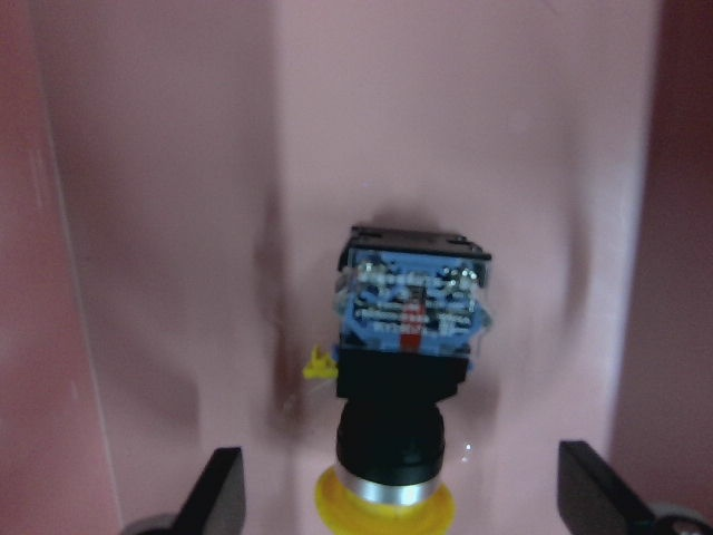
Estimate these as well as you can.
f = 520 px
Give the 3D distance separating the point at (7, 104) and the point at (205, 222).

2.0 inches.

Who's farther from the camera here, the point at (441, 48) or the point at (129, 466)?

The point at (129, 466).

How much distance lies between the point at (52, 164) and the point at (238, 392), point to point?

3.1 inches.

how about the point at (205, 222), is it farther than 3.8 inches from the camera

Yes.

Camera distance of the point at (52, 164)?

5.2 inches.

The point at (238, 392) vs the point at (7, 104), which is nearer the lens?

The point at (7, 104).

From this vantage point, how far off is the point at (227, 18)?

4.9 inches.

